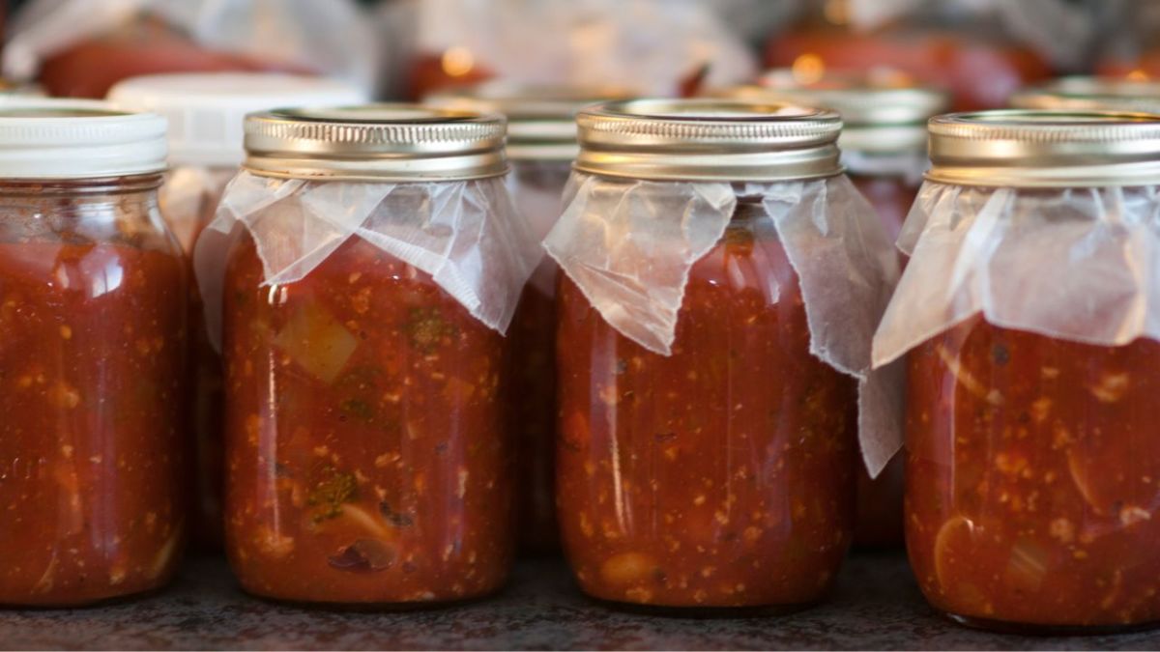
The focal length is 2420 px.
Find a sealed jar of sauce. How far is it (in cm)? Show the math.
Pixel: (712, 354)
Opposite edges: (706, 608), (719, 99)
Apparent size = √((719 - 706)² + (608 - 99)²) = 509 px
Real size ≈ 13.2 cm
Distance from the camera = focal length · real size / apparent size = 2420 · 13.2 / 509 = 62.8 cm
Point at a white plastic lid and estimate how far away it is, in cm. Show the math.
Pixel: (221, 107)
Opposite edges: (112, 102), (365, 96)
Apparent size = √((365 - 112)² + (102 - 96)²) = 253 px
Real size ≈ 7.5 cm
Distance from the camera = focal length · real size / apparent size = 2420 · 7.5 / 253 = 71.7 cm
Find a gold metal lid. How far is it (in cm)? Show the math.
Pixel: (709, 140)
Opposite edges: (579, 136), (836, 145)
Apparent size = √((836 - 579)² + (145 - 136)²) = 257 px
Real size ≈ 6.7 cm
Distance from the camera = focal length · real size / apparent size = 2420 · 6.7 / 257 = 63.1 cm
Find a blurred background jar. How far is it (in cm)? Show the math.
Pixel: (196, 206)
Opposite edges: (196, 543), (220, 73)
Apparent size = √((220 - 196)² + (543 - 73)²) = 471 px
Real size ≈ 13.8 cm
Distance from the camera = focal length · real size / apparent size = 2420 · 13.8 / 471 = 70.9 cm
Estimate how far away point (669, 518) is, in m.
0.630
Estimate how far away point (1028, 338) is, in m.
0.597
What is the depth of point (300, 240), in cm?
62.8
